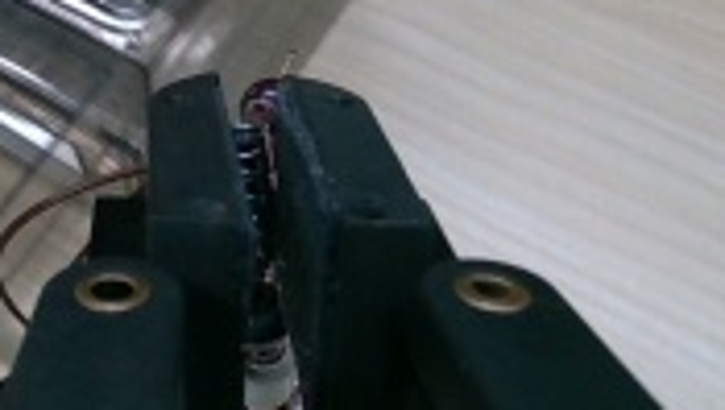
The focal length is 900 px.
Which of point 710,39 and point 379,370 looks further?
point 710,39

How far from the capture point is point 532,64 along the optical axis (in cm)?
33.9

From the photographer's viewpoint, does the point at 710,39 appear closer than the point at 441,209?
No

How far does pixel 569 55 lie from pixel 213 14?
0.168 metres

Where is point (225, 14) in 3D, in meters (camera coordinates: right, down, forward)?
(-0.034, -0.048, 0.224)

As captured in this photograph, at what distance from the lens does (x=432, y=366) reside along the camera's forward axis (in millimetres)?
74

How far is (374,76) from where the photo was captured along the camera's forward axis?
32.8cm

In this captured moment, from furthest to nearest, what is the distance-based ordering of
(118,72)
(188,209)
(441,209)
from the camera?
(441,209), (118,72), (188,209)

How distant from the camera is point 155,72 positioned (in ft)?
0.667

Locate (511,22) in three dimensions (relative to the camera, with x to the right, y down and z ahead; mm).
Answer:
(54, -68, 347)

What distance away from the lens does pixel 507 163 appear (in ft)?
1.045

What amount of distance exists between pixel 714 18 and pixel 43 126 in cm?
24.9

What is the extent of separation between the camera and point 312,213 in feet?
0.271

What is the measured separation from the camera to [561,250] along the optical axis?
12.10 inches

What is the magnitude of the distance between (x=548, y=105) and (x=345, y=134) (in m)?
0.249

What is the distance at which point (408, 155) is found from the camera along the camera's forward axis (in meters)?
0.315

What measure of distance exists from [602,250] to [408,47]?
9.5 cm

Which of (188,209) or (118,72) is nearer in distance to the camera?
(188,209)

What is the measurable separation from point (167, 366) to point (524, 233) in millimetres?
253

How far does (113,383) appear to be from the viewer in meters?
0.061

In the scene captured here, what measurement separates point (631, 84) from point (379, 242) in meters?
0.281

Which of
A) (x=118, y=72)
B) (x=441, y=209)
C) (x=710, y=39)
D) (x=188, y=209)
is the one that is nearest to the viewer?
(x=188, y=209)

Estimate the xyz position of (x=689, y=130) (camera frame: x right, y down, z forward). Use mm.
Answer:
(109, -27, 334)
